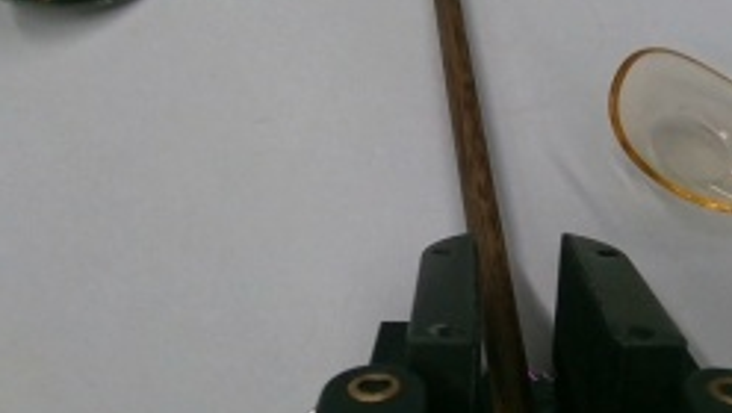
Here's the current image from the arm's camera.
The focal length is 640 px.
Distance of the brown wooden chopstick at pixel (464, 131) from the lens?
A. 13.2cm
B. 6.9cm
A.
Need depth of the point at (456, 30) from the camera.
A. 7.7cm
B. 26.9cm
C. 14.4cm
C.
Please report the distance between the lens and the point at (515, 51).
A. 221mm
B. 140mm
B.
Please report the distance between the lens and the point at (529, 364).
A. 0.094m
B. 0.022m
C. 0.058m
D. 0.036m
A.
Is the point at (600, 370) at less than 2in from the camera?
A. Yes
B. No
B.
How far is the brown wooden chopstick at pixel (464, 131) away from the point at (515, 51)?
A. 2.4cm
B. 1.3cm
A.
